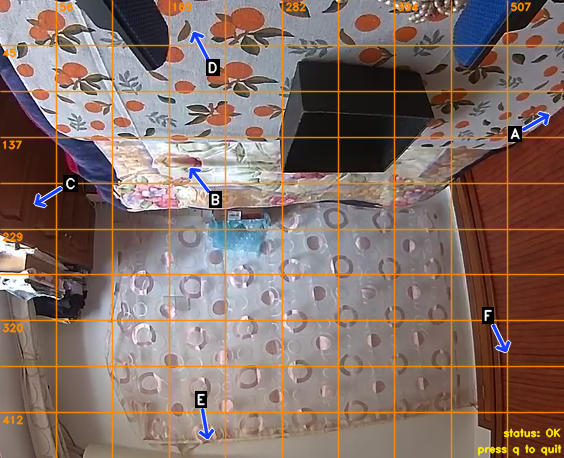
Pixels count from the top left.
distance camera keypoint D 24.5 cm
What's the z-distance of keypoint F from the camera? 113.3 cm
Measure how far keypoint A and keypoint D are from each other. 48.6 cm
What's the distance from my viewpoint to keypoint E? 188.6 cm
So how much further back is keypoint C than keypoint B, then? 23.3 cm
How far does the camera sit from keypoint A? 38.6 cm
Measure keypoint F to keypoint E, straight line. 172.6 cm
